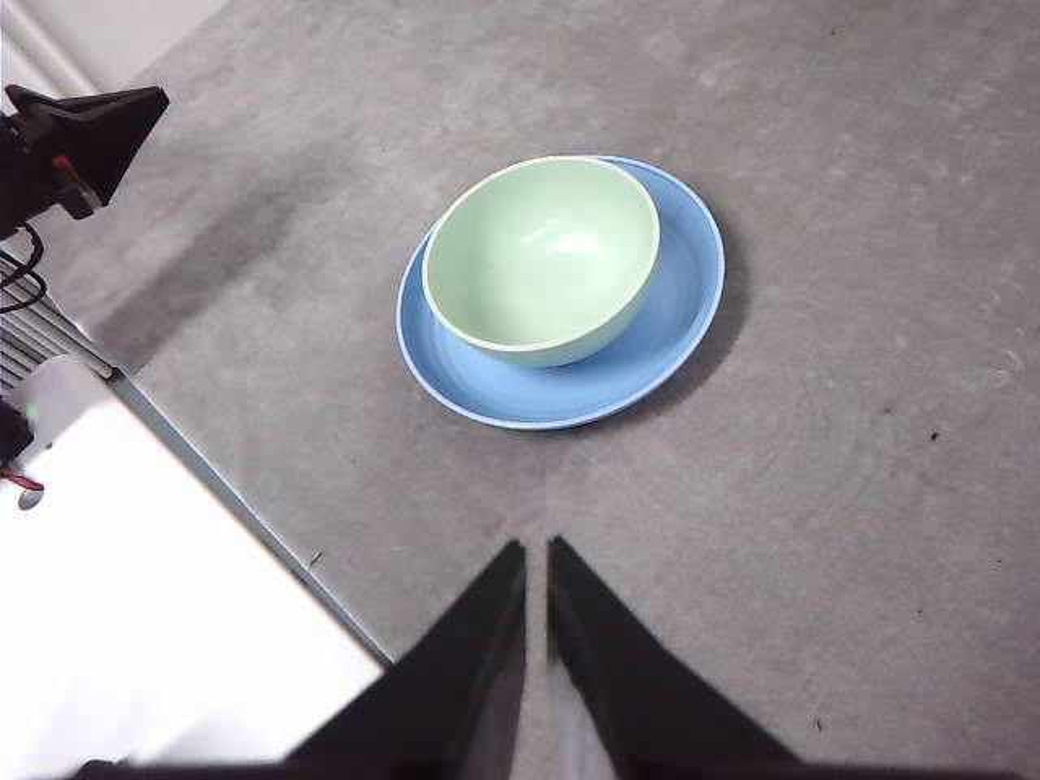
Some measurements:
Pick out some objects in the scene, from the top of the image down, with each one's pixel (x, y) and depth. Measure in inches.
light green bowl: [543, 260], 18.0 in
blue plate: [684, 291], 16.7 in

